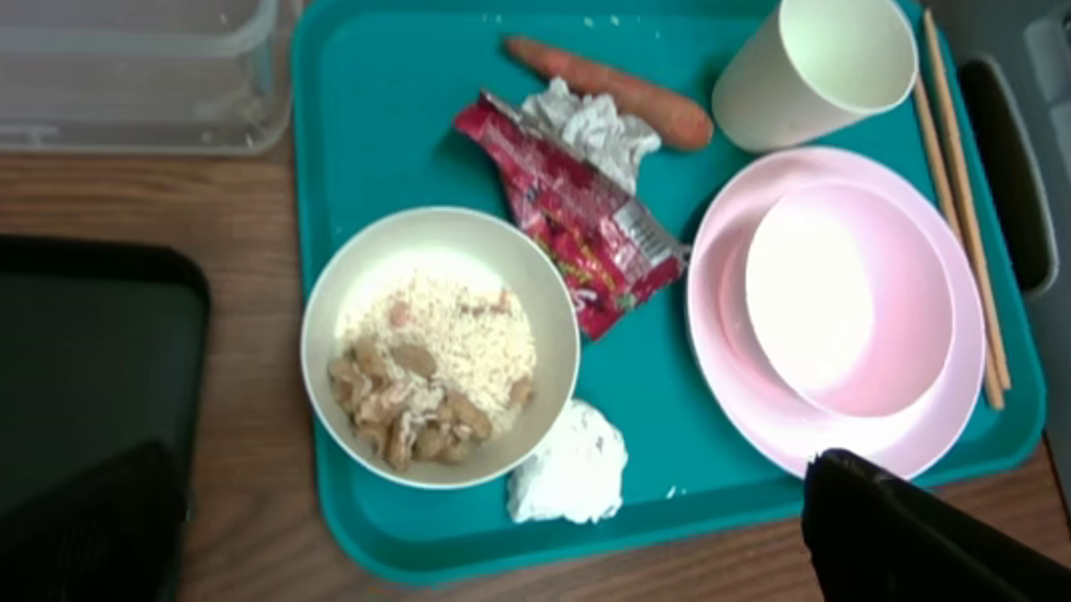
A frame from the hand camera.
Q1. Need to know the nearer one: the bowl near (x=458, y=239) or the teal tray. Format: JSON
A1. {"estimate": "bowl"}

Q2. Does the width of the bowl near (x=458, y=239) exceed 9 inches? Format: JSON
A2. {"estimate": false}

